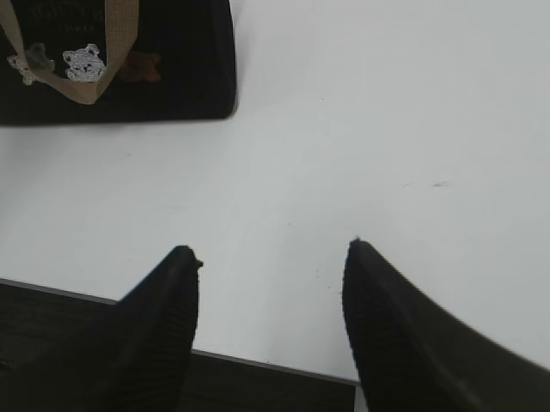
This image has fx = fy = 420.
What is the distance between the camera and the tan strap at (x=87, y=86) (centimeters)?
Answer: Close to 38.6 centimeters.
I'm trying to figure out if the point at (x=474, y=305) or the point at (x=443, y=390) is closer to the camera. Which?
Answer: The point at (x=443, y=390).
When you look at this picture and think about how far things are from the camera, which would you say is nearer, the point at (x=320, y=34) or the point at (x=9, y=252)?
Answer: The point at (x=9, y=252), I think.
